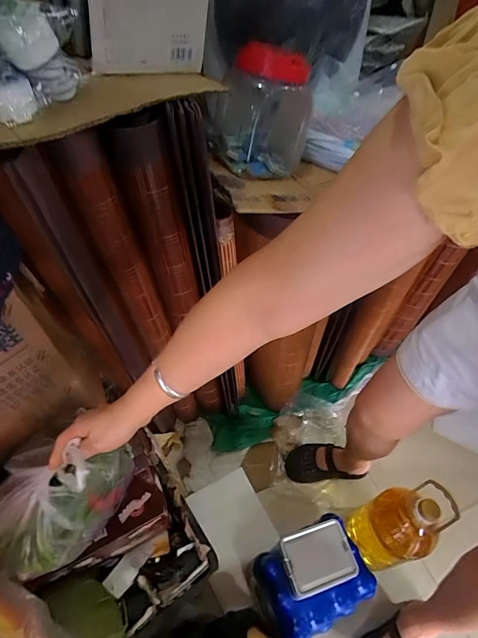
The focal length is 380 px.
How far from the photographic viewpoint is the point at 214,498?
1.024 meters

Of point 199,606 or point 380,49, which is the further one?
point 380,49

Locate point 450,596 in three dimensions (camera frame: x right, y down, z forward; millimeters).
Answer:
(413, 542, 732)

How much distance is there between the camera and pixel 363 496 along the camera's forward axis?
1.055 m

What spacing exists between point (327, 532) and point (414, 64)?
857 millimetres

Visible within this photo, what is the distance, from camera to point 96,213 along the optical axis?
51.1 centimetres

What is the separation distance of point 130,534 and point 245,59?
79.7cm

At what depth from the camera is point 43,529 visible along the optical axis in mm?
488

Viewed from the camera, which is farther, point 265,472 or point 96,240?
point 265,472

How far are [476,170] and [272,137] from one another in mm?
610

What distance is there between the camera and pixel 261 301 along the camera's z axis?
336 mm

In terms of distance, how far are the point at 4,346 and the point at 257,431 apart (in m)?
0.802

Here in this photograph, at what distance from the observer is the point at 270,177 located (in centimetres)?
68.0

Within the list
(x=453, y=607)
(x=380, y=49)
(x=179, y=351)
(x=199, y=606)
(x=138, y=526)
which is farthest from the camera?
(x=380, y=49)

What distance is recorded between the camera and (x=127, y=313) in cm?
69.1

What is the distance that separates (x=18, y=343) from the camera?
507 mm

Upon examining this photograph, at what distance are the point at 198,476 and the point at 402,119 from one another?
1.016m

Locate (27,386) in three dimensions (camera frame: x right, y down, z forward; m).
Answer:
(-0.310, 0.099, 0.550)

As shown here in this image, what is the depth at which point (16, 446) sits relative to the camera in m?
0.624

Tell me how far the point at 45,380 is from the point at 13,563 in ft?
0.821

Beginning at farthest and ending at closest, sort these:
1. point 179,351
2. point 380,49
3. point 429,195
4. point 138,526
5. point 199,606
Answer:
point 380,49
point 199,606
point 138,526
point 179,351
point 429,195

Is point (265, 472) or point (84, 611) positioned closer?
point (84, 611)

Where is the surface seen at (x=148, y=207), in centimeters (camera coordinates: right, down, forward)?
(-12.6, -15.5, 52.2)
